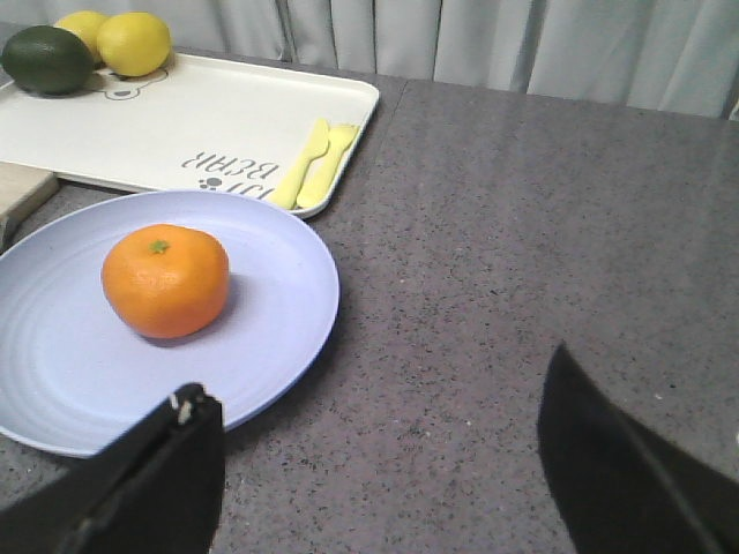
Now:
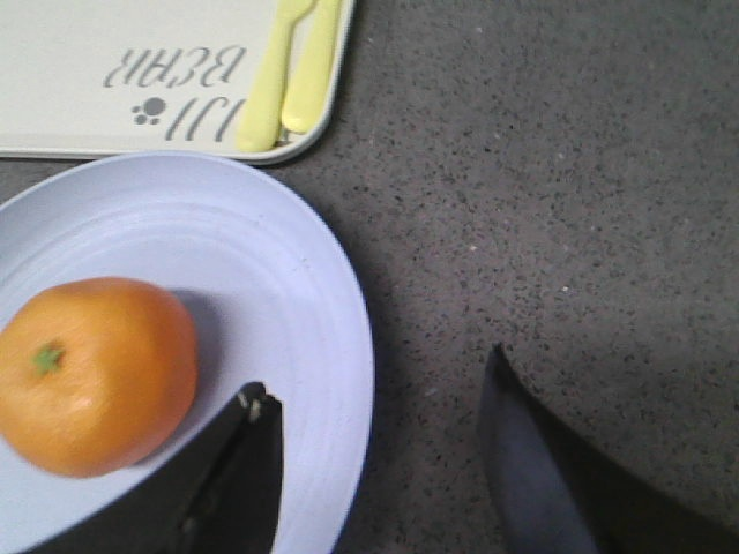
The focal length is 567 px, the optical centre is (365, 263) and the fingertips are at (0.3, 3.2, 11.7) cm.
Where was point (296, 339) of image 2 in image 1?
[286, 303]
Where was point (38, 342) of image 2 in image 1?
[154, 239]
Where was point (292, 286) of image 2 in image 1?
[289, 278]
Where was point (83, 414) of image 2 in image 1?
[171, 278]
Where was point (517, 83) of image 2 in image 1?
[440, 212]
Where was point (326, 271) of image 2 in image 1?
[316, 269]
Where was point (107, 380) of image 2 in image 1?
[190, 263]
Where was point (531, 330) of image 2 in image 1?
[429, 324]
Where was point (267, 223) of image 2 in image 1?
[279, 242]
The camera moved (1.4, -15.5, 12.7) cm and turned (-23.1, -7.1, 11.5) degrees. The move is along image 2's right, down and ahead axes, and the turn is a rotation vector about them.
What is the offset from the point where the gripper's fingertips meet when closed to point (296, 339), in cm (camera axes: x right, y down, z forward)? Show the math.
Same point in image 1: (286, 303)
Lens distortion: small
With the camera's turn undone = (286, 303) rotated by (23.1, 7.1, -11.5) degrees = (341, 78)
Disparity in y = 78 - 339 = -261 px
Pixels from centre = 78 - 263 = -185 px
Depth = (focal length × move down - pixels from centre × move ahead) / disparity = (567 × (-15.5) - (-185) × 12.7) / (-261) = (-8788.5 - (-2349.5)) / (-261) = -6439 / (-261) = 24.7 cm
Right of the camera = (x - centre x) × depth / focal length = (296 - 365) × 24.7 / 567 = -3.0 cm
Down from the camera = (y - centre y) × depth / focal length = (339 - 263) × 24.7 / 567 = 3.3 cm
From the fingertips = (right, down, depth) - fingertips = (-3.0, 3.3, 24.7) - (0.3, 3.2, 11.7) = (-3.3, 0.1, 13.0) cm
Would closing now pinch that exact spot? no
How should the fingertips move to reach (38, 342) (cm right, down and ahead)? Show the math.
Same point in image 1: (154, 239)
Lens distortion: small
With the camera's turn undone = (154, 239) rotated by (23.1, 7.1, -11.5) degrees = (192, 40)
Disparity in y = 40 - 342 = -302 px
Pixels from centre = 40 - 263 = -223 px
Depth = (focal length × move down - pixels from centre × move ahead) / disparity = (567 × (-15.5) - (-223) × 12.7) / (-302) = (-8788.5 - (-2832.1)) / (-302) = -5956.4 / (-302) = 19.7 cm
Right of the camera ≈ -11.2 cm
Down from the camera ≈ 2.7 cm
From the fingertips = (right, down, depth) - fingertips = (-11.2, 2.7, 19.7) - (0.3, 3.2, 11.7) = (-11.5, -0.5, 8.0) cm
Would closing now pinch that exact spot? no
